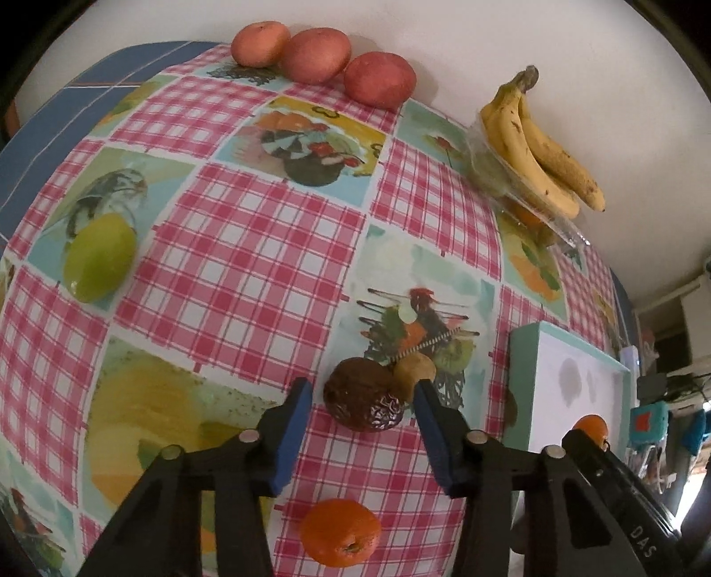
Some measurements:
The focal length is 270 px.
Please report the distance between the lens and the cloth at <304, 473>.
About 4.6 inches from the camera.

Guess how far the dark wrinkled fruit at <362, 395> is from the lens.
Depth: 4.5 inches.

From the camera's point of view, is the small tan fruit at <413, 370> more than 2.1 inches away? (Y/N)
Y

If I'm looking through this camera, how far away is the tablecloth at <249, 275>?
Estimated at 5.3 inches.

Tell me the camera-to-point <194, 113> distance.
5.8 inches.

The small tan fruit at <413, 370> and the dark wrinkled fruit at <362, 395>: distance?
It comes to 1.2 inches.

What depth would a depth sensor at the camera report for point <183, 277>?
Around 4.8 inches.

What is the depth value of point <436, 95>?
Point <436, 95> sits about 10.3 inches away.

